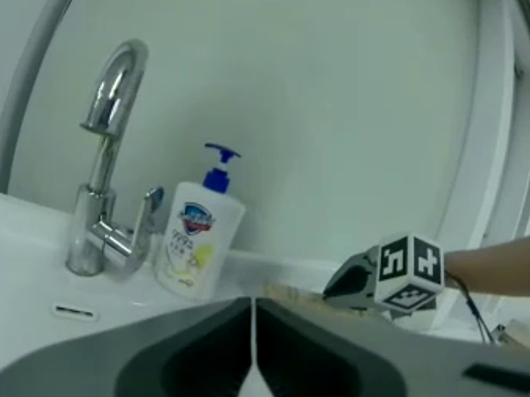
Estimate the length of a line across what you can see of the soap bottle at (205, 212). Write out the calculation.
Actual span ~ 19.4 cm
Endpoints: (174, 290), (231, 149)
Span in pixels = sqrt((231 - 174)**2 + (290 - 149)**2) = 152 px
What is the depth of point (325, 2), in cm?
52.3
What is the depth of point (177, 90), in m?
0.438
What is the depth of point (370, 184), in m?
0.700
